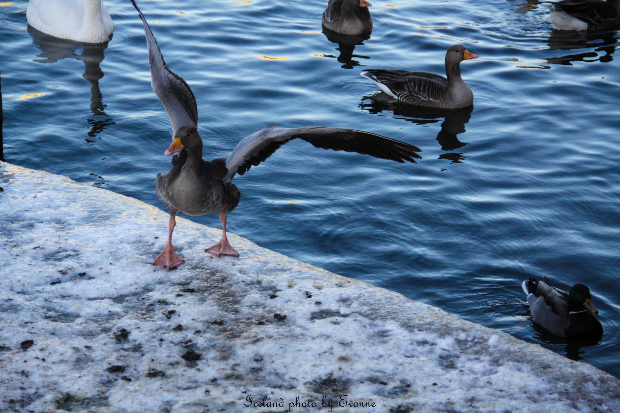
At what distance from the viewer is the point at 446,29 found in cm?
1469

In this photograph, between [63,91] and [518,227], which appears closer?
[518,227]

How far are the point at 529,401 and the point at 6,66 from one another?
1154 centimetres

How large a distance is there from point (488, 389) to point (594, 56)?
38.7ft

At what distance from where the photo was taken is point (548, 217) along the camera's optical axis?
808 centimetres

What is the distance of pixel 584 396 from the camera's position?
154 inches

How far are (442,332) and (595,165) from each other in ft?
19.7

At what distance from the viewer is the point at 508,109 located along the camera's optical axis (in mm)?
11109

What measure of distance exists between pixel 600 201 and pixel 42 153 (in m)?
7.82

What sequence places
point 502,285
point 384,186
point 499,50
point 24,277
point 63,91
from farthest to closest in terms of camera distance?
point 499,50 > point 63,91 > point 384,186 > point 502,285 > point 24,277

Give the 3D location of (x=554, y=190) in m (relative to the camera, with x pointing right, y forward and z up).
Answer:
(3.38, 8.66, 0.23)

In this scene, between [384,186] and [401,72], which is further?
[401,72]

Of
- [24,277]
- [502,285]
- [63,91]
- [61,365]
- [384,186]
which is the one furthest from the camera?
[63,91]

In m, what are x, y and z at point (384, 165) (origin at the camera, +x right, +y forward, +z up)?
(1.12, 9.47, 0.61)

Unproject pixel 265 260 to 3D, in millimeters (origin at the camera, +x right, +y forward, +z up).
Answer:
(-393, 5484, -476)

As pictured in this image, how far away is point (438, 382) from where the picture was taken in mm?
3951

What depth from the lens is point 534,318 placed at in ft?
21.0

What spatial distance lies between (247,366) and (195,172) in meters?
1.85

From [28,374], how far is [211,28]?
1212cm

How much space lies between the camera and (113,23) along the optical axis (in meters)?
14.8

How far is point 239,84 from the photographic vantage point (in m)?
11.8

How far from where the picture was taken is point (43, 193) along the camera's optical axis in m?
5.96
